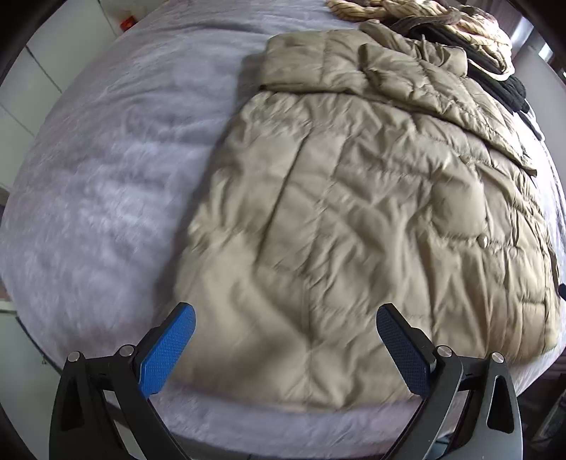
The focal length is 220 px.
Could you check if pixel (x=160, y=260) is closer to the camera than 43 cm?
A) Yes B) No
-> A
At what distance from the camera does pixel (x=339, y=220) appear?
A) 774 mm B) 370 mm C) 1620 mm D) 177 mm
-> D
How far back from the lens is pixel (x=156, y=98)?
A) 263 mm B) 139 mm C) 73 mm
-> A
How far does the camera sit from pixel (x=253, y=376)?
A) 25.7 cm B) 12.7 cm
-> B
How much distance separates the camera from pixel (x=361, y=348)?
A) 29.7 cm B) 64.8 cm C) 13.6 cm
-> C
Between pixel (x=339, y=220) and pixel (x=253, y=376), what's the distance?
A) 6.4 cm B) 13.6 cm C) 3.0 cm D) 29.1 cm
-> B
